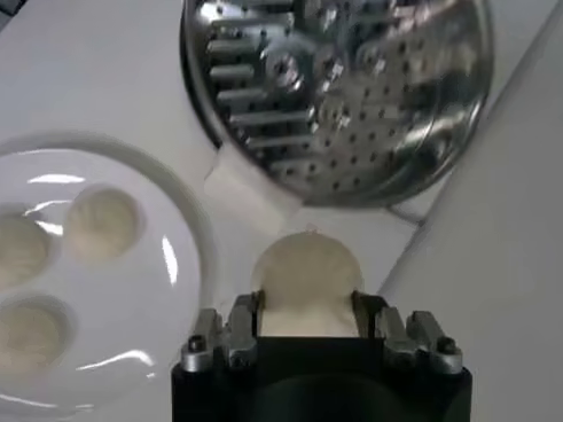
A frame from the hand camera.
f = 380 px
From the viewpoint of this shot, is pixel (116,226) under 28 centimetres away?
no
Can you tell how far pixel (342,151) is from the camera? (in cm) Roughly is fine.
around 42 centimetres
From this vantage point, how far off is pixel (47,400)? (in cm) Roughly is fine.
around 47 centimetres
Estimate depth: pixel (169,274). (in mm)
around 500 millimetres
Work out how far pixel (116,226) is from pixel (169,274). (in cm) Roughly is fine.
around 9 centimetres
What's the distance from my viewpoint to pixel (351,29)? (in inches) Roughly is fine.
around 16 inches
